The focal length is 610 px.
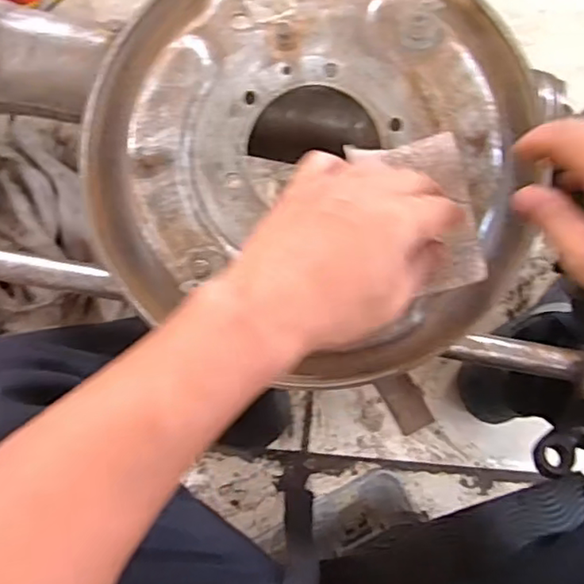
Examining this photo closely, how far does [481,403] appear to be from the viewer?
0.69 metres

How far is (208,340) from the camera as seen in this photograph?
26.6 cm

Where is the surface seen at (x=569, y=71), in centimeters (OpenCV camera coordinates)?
(36.3, -28.9, 77.4)

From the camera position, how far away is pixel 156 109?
41.4cm

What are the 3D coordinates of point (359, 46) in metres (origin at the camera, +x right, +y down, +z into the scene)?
(0.046, -0.165, 0.408)

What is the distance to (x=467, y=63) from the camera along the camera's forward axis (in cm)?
39.7

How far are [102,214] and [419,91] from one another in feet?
0.75

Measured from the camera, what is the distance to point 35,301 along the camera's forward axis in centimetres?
67.8

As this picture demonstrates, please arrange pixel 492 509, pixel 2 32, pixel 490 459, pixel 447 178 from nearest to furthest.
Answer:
1. pixel 447 178
2. pixel 2 32
3. pixel 492 509
4. pixel 490 459

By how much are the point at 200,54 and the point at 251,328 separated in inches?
9.11

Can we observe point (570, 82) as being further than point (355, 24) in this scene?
Yes

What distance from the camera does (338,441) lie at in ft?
2.47

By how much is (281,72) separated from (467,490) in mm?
558

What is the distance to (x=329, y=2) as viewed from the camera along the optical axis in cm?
41.3

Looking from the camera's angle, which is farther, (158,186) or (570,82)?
(570,82)

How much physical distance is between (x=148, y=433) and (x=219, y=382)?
0.04 meters

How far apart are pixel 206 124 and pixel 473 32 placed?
0.19 metres

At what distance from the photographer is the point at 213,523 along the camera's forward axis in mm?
405

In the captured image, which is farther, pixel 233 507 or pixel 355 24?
pixel 233 507

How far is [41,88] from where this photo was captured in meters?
0.45

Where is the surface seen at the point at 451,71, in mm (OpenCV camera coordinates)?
(106, -146, 397)

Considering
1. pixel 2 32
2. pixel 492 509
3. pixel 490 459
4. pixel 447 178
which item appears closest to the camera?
pixel 447 178

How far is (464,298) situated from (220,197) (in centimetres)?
17.4
